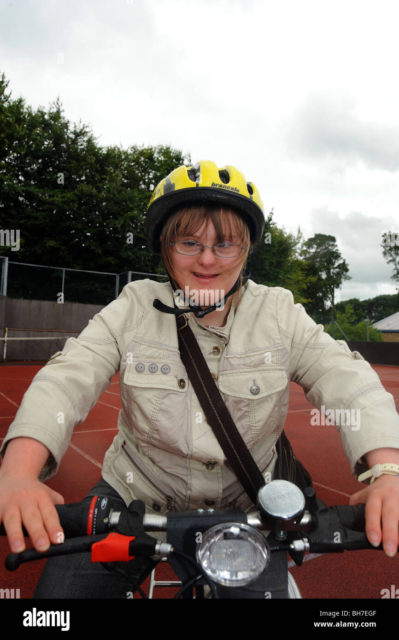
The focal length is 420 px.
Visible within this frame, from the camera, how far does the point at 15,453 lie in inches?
48.0

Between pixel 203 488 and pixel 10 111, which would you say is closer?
pixel 203 488

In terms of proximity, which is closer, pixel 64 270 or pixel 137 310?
pixel 137 310

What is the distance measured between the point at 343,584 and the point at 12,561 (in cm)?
208

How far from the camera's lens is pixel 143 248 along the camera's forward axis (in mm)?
21578

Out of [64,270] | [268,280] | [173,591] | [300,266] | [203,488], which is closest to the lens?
[203,488]

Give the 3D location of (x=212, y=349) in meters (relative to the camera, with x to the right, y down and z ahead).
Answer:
(0.05, 0.12, 1.76)

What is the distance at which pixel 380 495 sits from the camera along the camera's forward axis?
111 centimetres

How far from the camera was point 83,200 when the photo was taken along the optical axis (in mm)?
20641

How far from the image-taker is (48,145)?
69.4 feet

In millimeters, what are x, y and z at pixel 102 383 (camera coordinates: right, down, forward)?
(-380, 250, 1637)

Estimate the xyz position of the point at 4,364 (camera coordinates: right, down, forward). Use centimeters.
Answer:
(-614, 142, 1318)

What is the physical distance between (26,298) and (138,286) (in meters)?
14.4

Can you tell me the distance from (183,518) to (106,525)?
0.58 feet

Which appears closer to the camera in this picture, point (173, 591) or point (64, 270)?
point (173, 591)

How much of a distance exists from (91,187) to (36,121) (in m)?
4.81

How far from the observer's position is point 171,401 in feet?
5.16

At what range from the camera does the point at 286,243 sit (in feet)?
95.8

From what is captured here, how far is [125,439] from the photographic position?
5.64 ft

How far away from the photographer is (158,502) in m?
1.58

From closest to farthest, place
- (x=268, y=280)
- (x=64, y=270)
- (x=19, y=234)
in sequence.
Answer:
(x=64, y=270), (x=19, y=234), (x=268, y=280)

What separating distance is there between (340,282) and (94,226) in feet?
133

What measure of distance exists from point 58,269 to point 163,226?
48.6 ft
